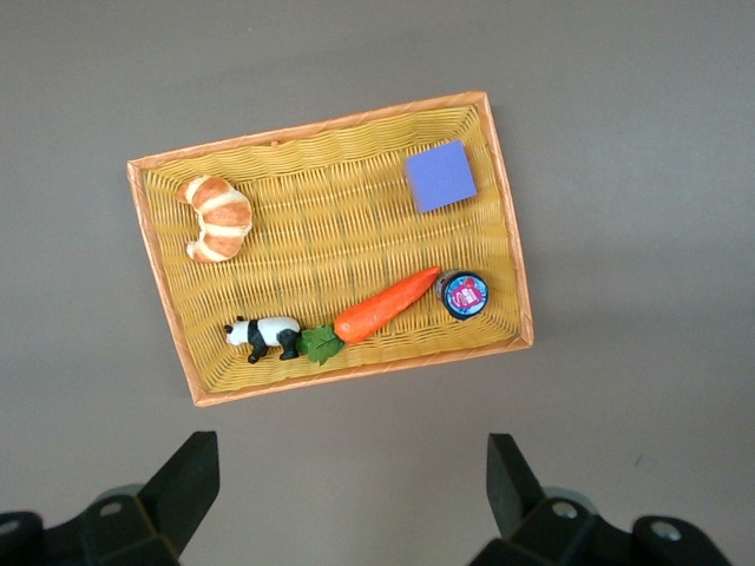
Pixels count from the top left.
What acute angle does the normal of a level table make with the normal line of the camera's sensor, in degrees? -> 6
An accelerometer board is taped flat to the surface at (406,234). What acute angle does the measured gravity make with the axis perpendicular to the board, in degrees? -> 2
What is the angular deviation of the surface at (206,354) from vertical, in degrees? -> 28
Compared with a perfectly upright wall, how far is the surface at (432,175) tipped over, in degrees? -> 89
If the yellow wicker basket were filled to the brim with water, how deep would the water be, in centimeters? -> 6
